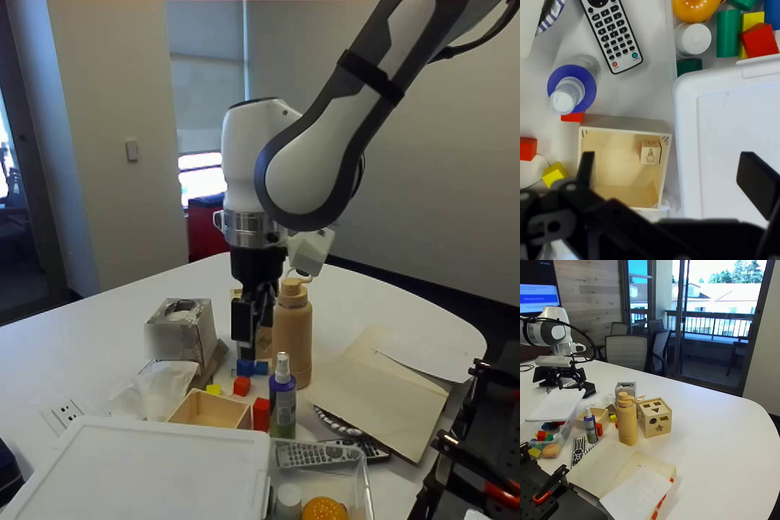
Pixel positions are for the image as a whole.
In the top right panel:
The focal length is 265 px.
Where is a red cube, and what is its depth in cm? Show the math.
Pixel: (525, 149)
Endpoints: (524, 160), (525, 137)
Size in the image = √((525 − 524)² + (160 − 137)²) = 23 px
Actual size ≈ 3.7 cm
Depth = focal length × actual size / size in the image = 265 × 3.7 / 23 = 42.6 cm
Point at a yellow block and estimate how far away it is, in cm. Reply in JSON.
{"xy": [751, 20], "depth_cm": 35.4}
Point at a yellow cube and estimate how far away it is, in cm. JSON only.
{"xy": [554, 174], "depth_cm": 42.4}
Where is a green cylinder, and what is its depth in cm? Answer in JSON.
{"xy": [728, 33], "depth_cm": 35.3}
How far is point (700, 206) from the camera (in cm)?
35.7
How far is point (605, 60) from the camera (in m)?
0.37
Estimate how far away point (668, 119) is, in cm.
42.6
